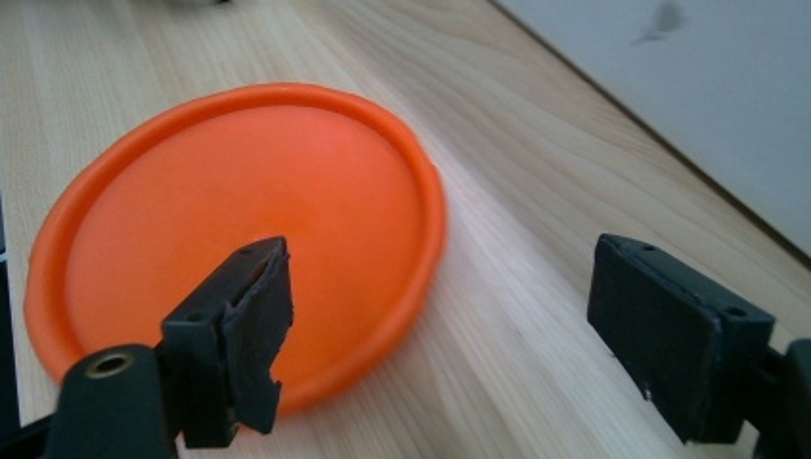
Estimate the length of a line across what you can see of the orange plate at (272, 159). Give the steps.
True size ≈ 15.7 cm
Opposite edges: (51, 213), (433, 269)
Size in pixels = √((433 − 51)² + (269 − 213)²) = 386 px
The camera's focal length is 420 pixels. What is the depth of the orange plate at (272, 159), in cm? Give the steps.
Distance from the camera = focal length × true size / size in pixels = 420 × 15.7 / 386 = 17.1 cm
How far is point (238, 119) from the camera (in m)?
0.200
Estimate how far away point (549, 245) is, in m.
0.166
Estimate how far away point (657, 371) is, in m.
0.075
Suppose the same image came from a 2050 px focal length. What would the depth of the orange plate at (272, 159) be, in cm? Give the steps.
Distance from the camera = focal length × true size / size in pixels = 2050 × 15.7 / 386 = 83.4 cm
